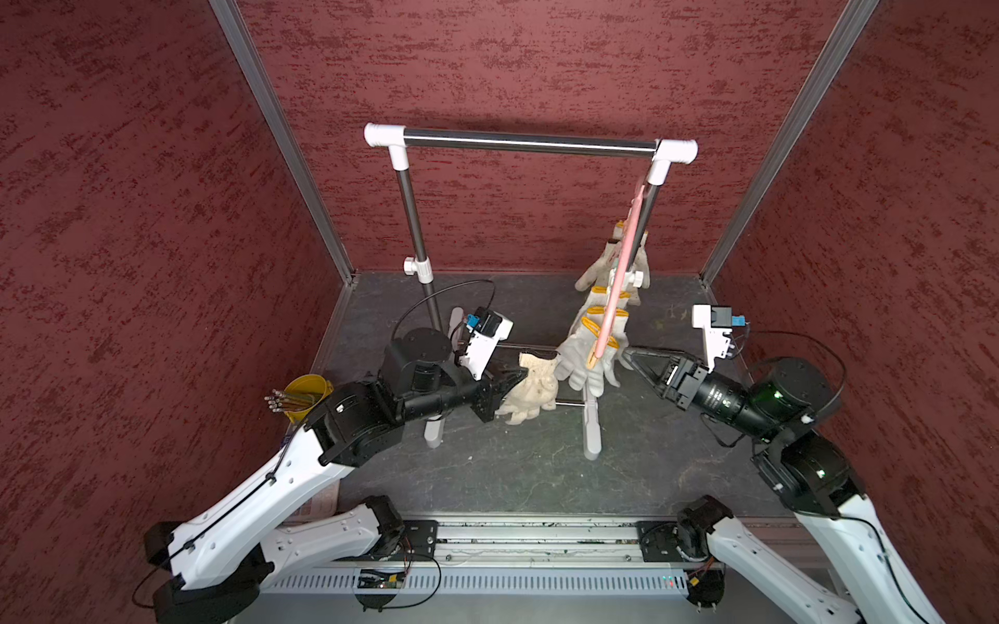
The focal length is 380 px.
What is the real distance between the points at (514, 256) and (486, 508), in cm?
71.7
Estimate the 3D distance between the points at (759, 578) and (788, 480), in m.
0.257
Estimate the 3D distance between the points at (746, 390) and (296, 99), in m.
1.042
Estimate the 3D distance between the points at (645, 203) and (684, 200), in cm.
59.0
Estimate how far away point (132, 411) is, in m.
0.560
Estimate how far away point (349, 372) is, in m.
1.002
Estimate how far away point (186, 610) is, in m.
0.372
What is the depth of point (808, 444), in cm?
44.8
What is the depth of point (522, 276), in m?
1.238
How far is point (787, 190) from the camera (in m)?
0.924
